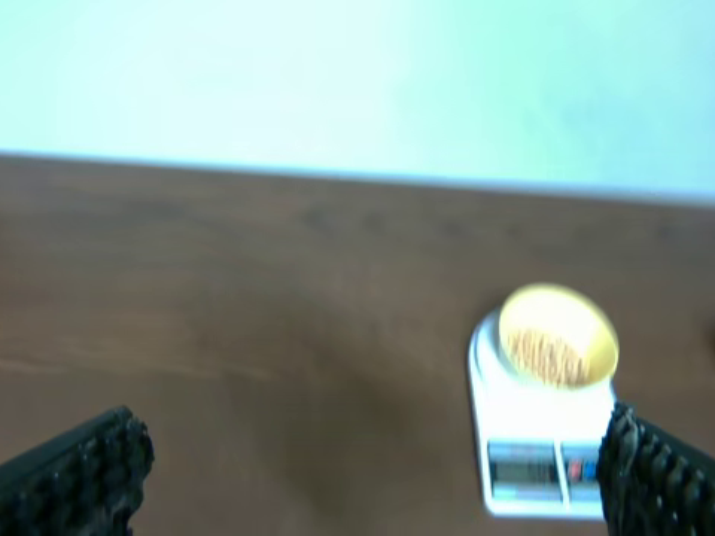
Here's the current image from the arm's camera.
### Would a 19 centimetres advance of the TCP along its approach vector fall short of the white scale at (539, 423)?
Yes

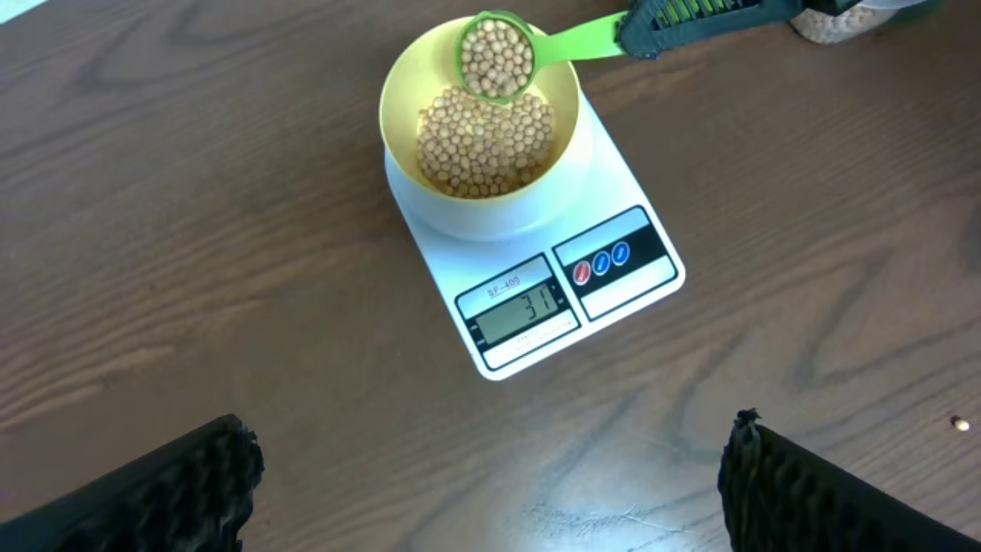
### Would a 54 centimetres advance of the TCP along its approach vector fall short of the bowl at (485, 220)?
No

